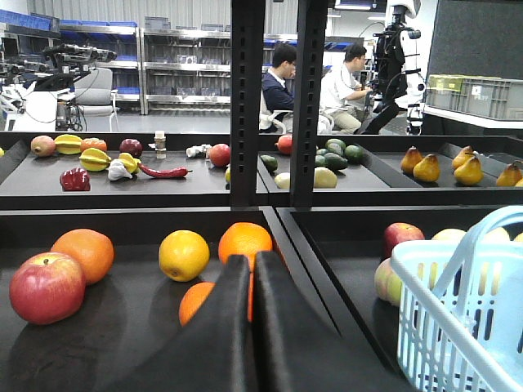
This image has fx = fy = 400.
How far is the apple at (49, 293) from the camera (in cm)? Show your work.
True size ≈ 9.5 cm
Edges: (36, 254), (58, 320)
Apparent size = sqrt((58 - 36)^2 + (320 - 254)^2) = 70 px
Distance from the camera = focal length * true size / apparent size = 400 * 9.5 / 70 = 54.3 cm
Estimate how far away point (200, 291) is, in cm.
53.0
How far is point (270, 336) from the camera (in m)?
0.086
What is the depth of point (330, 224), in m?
0.841
